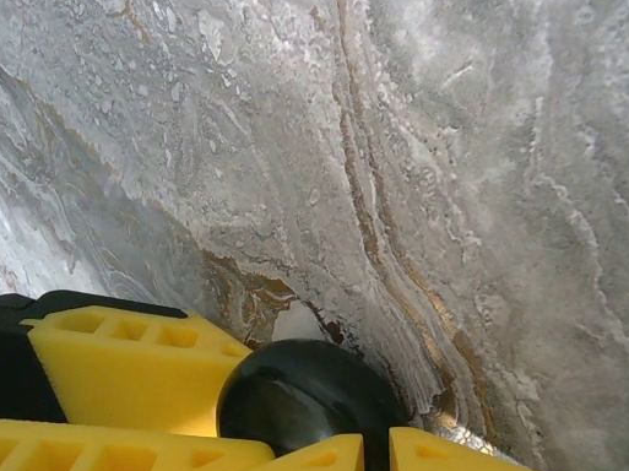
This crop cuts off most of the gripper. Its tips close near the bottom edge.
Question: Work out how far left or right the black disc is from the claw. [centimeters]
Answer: 1.6 to the left

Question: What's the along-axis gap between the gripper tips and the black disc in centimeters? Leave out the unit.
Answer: 0.9

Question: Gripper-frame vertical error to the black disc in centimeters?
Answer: 0.7 up

